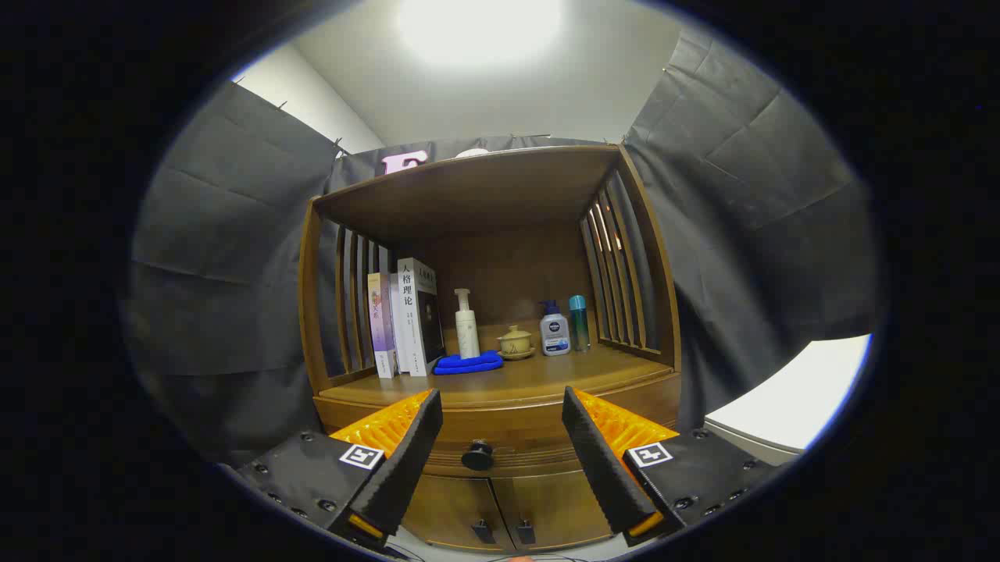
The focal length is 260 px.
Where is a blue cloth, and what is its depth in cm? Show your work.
Location: (453, 365)
Edge pixels: (435, 367), (502, 358)
Apparent size = √((502 − 435)² + (367 − 358)²) = 68 px
Real size ≈ 13.1 cm
Distance from the camera = focal length × real size / apparent size = 260 × 13.1 / 68 = 50.1 cm
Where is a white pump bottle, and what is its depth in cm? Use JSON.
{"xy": [463, 317], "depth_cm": 54.5}
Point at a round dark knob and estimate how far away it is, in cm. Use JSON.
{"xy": [477, 459], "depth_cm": 22.9}
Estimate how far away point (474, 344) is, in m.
0.540
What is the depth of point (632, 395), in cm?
26.6
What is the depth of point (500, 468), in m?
0.247
